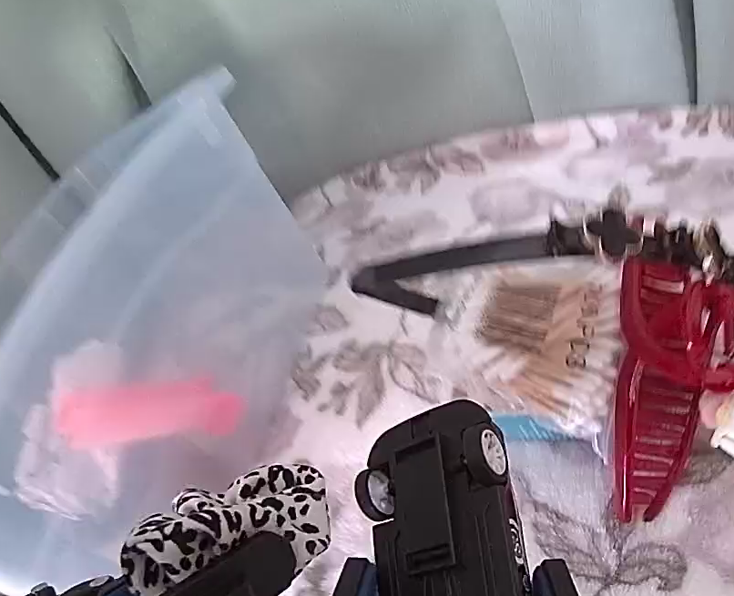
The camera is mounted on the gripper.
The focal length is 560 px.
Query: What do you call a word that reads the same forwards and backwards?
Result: A palindrome
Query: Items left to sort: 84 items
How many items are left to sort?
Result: There are 84 items left to sort.
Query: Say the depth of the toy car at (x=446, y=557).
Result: 10 cm
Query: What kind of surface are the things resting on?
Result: They are on a soft, pale fabric with a floral pattern.
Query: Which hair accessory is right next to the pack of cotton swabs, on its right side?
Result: The red claw clip
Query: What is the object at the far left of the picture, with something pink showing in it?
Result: It is a translucent plastic container.
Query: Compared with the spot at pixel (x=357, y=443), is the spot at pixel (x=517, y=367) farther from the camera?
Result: No
